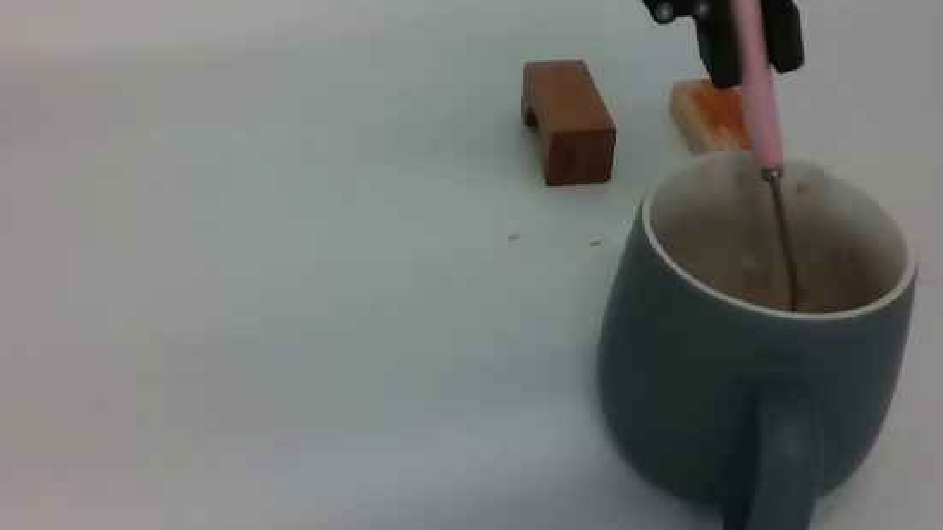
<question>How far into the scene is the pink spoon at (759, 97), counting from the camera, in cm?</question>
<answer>Maybe 31.1cm.</answer>
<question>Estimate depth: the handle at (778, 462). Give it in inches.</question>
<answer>Around 10.7in.</answer>
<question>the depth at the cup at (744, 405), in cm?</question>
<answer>Maybe 29.0cm.</answer>
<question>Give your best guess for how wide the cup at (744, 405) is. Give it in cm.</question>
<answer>Roughly 8.7cm.</answer>
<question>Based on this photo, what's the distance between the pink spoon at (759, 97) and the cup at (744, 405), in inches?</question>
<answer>roughly 3.6in</answer>
